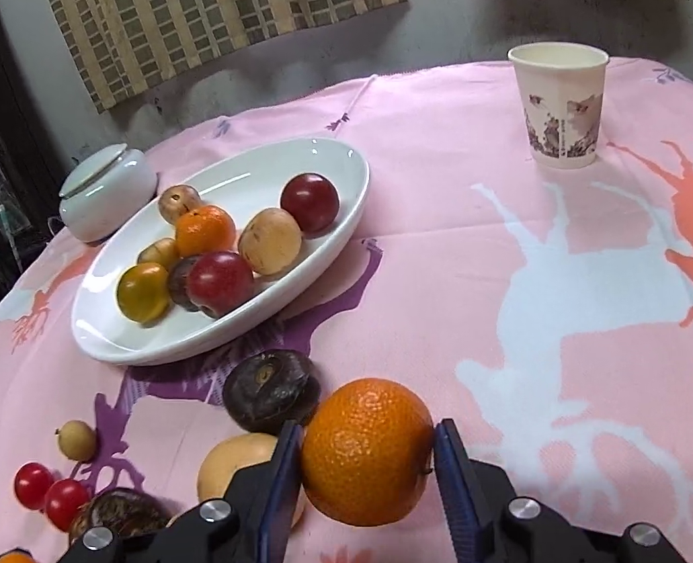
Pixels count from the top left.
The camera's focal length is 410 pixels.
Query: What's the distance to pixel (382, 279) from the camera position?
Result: 9.4 in
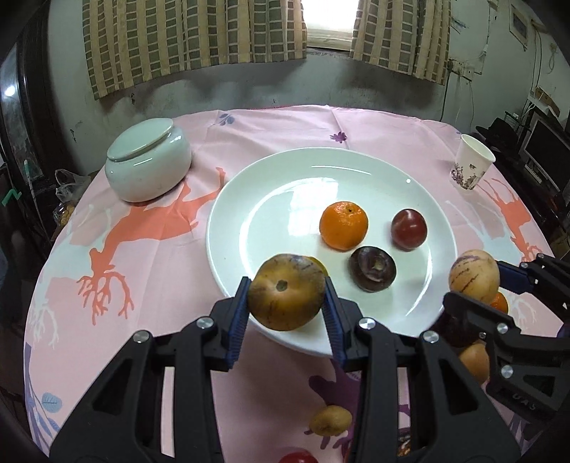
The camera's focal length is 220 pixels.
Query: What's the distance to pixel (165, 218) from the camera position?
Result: 9.4 in
